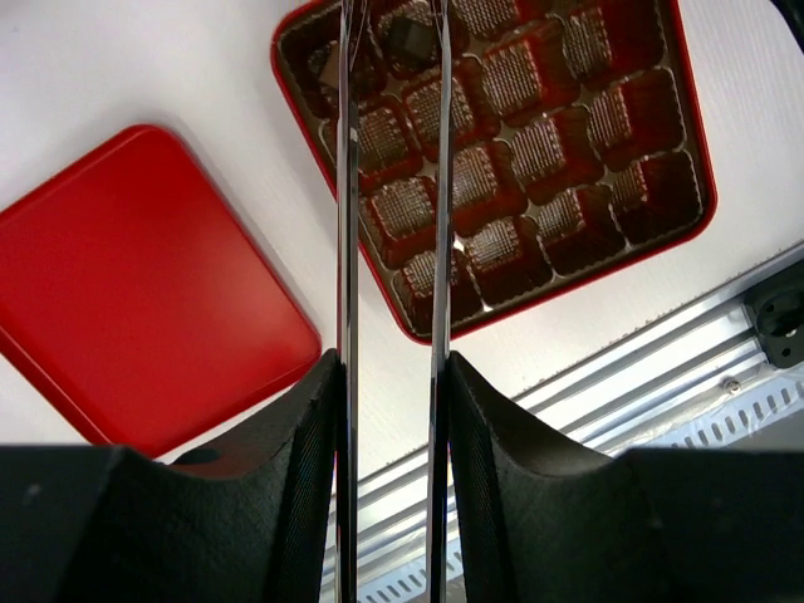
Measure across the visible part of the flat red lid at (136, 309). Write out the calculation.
Physical size ≈ 18.9 cm
Edges: (47, 182), (216, 424)
Apparent size = √((216 - 47)² + (424 - 182)²) = 295 px
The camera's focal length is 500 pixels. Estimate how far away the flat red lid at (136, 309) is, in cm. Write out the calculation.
Distance = focal length × physical size / apparent size = 500 × 18.9 / 295 = 32.0 cm
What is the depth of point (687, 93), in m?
0.241
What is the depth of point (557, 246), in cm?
30.2
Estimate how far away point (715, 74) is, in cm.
28.7
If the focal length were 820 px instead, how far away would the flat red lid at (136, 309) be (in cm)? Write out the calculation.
Distance = focal length × physical size / apparent size = 820 × 18.9 / 295 = 52.5 cm
